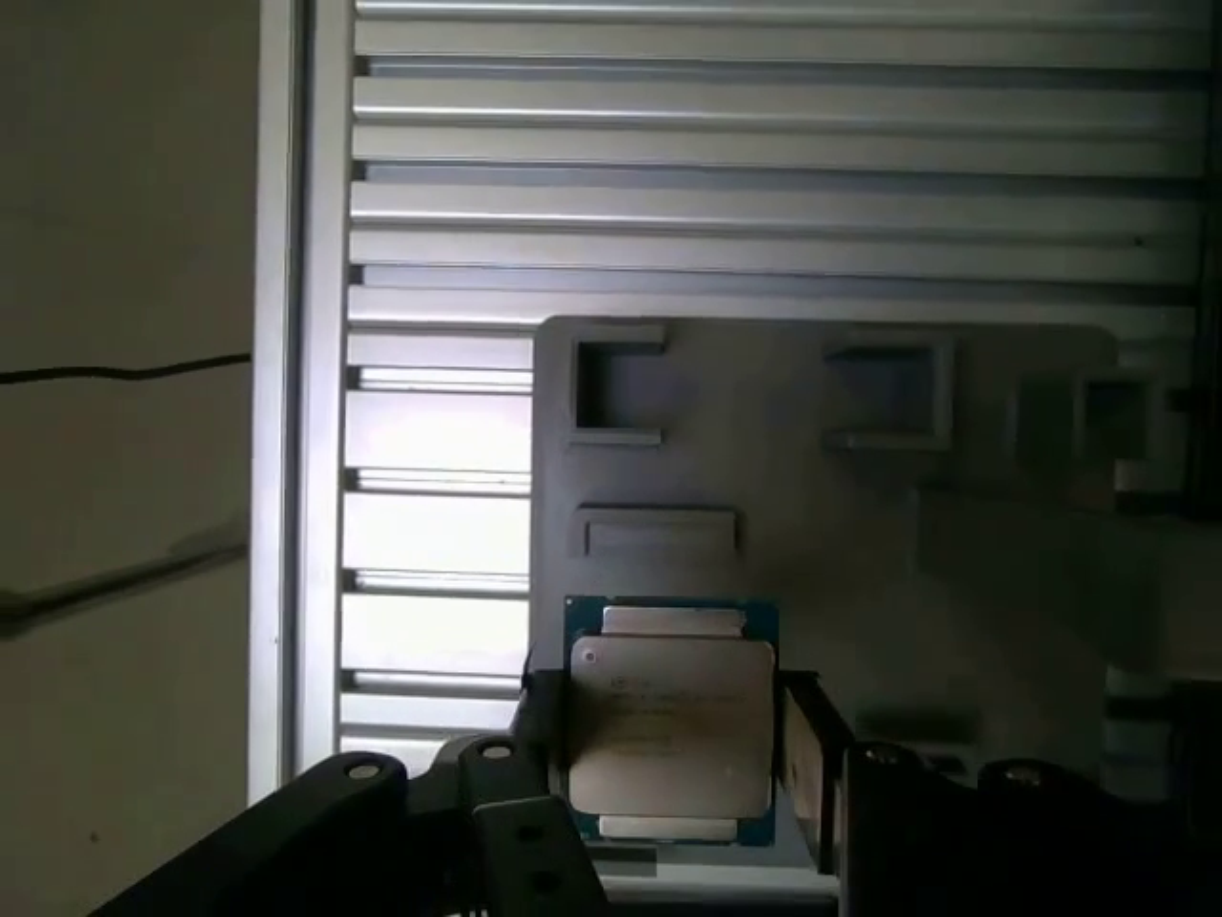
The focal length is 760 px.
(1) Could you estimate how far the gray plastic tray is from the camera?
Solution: Around 28.2 cm
